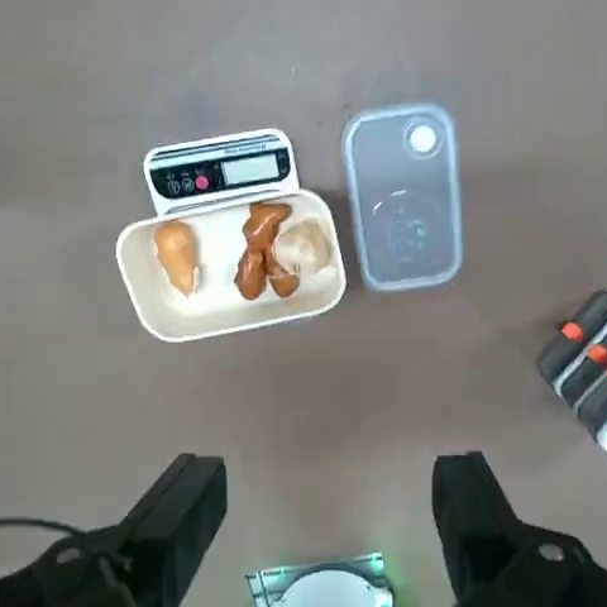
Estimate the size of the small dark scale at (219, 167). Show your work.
True size ≈ 14.9 cm
Edges: (147, 182), (293, 156)
Size in the image = √((293 − 147)² + (182 − 156)²) = 148 px
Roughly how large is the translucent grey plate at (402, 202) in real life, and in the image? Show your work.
True size ≈ 19.2 cm
Edges: (395, 107), (413, 287)
Size in the image = √((413 − 395)² + (287 − 107)²) = 181 px
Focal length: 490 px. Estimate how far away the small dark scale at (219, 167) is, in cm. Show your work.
Depth = focal length × true size ÷ size in the image = 490 × 14.9 ÷ 148 = 49.3 cm
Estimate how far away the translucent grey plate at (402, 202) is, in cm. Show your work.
Depth = focal length × true size ÷ size in the image = 490 × 19.2 ÷ 181 = 52.0 cm
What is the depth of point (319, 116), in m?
0.491
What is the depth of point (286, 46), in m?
0.467
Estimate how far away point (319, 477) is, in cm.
65.2
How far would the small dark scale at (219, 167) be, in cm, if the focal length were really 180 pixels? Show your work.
Depth = focal length × true size ÷ size in the image = 180 × 14.9 ÷ 148 = 18.1 cm
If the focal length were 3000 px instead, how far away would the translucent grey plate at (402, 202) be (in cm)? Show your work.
Depth = focal length × true size ÷ size in the image = 3000 × 19.2 ÷ 181 = 318.2 cm
